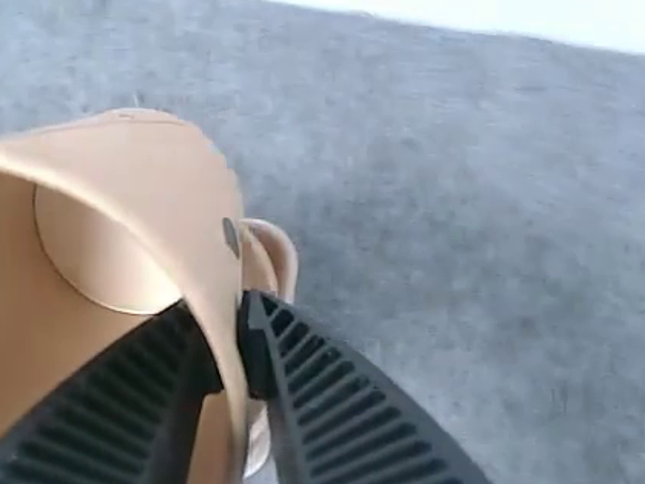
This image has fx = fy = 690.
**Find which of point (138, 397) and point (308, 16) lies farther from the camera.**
point (308, 16)

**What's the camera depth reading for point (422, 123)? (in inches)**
17.7

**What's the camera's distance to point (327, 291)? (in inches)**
15.7

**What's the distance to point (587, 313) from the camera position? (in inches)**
15.9

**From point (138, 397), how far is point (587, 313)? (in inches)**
13.8

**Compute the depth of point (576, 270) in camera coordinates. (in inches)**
16.3

